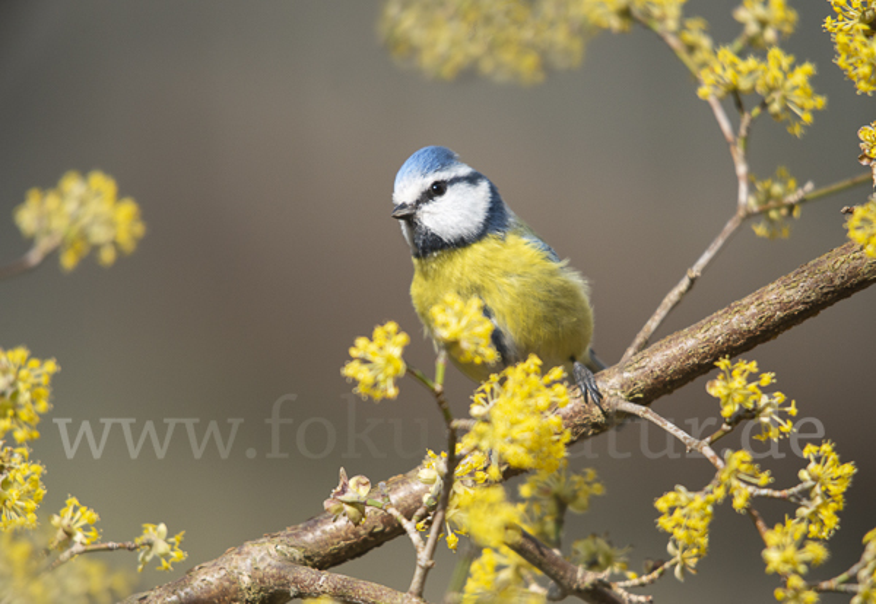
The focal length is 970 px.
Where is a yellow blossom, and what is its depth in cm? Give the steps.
Position in the image: (81, 219)
Opposite edges: (15, 212), (145, 226)
Span in the image = sqrt((145 - 15)^2 + (226 - 212)^2) = 131 px
Actual span ≈ 3.5 cm
Depth = focal length * actual span / span in the image = 970 * 3.5 / 131 = 25.9 cm
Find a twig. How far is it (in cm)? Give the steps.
Position in the image: (446, 486)
Opposite edges: (419, 597), (446, 352)
Span in the image = sqrt((446 - 419)^2 + (597 - 352)^2) = 246 px
Actual span ≈ 6.1 cm
Depth = focal length * actual span / span in the image = 970 * 6.1 / 246 = 24.1 cm
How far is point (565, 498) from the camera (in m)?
0.304
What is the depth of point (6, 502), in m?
0.252
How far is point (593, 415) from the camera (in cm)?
33.0
